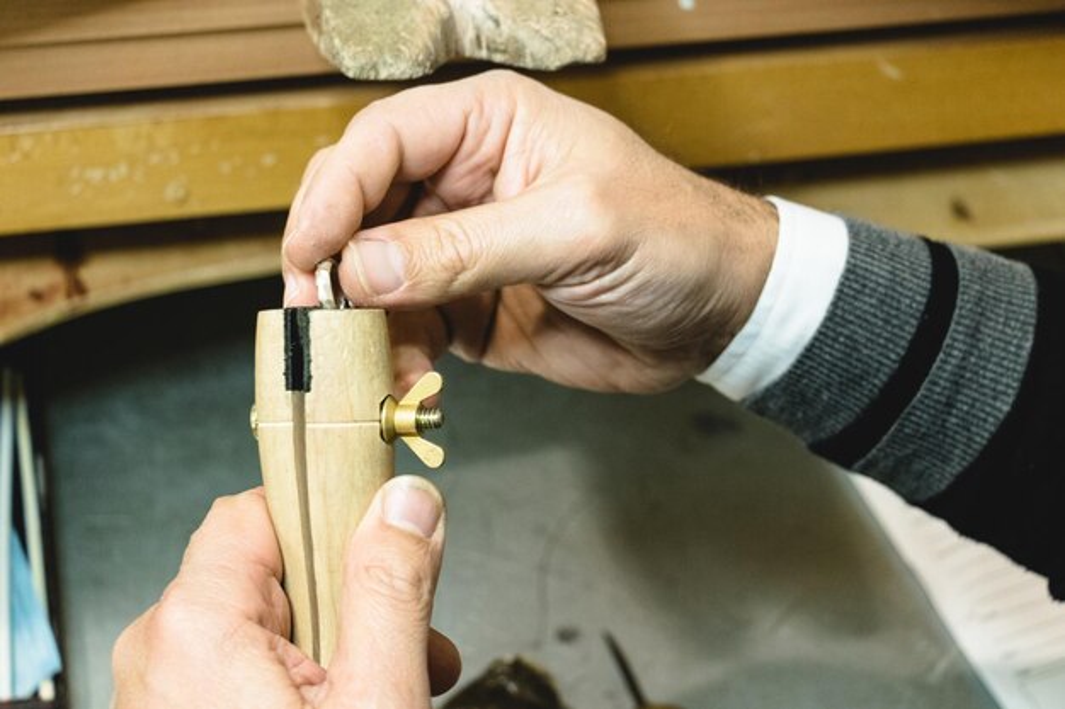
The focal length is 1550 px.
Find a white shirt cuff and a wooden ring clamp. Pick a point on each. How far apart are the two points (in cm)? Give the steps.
White shirt cuff: pixel (785, 301), depth ≈ 45.4 cm
Wooden ring clamp: pixel (327, 442), depth ≈ 37.8 cm
Gap in the image plane ≈ 12.9 cm
Depth gap = 45.4 - 37.8 = 7.6 cm
Distance = √(gap in the image plane² + depth gap²) = √(12.9² + 7.6²) = 15.0 cm
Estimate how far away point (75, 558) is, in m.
0.571
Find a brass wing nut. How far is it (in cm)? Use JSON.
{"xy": [415, 419], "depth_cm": 37.8}
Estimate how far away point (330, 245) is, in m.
0.400
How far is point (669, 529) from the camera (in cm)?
58.1
